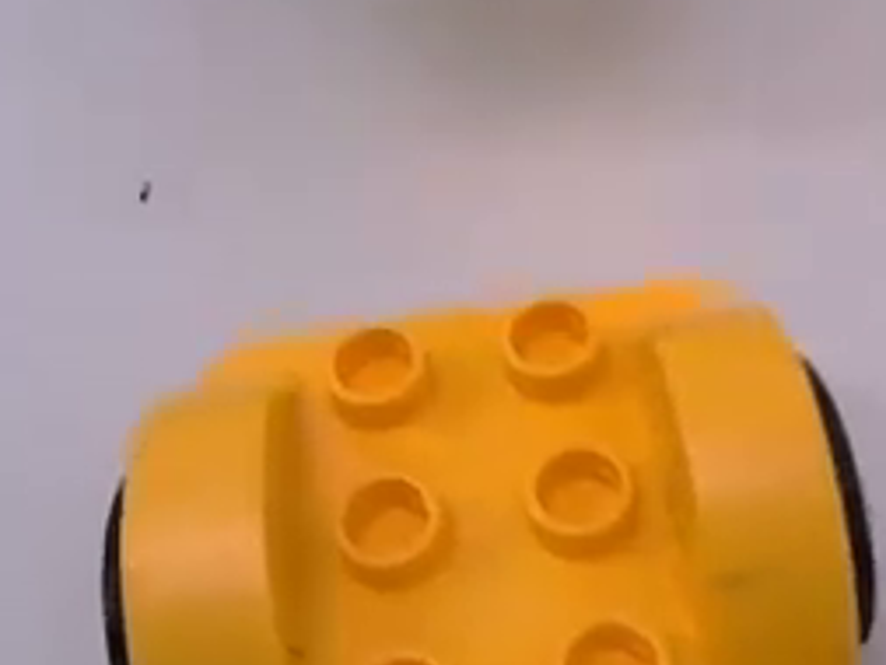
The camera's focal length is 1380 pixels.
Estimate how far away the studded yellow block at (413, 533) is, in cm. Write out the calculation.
True size ≈ 5.5 cm
Endpoints: (122, 590), (830, 453)
Size in pixels = √((830 − 122)² + (590 − 453)²) = 721 px
Distance = focal length × true size ÷ size in pixels = 1380 × 5.5 ÷ 721 = 10.5 cm
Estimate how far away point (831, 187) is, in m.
0.167
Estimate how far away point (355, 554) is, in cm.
11.1
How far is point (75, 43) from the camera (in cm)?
19.0
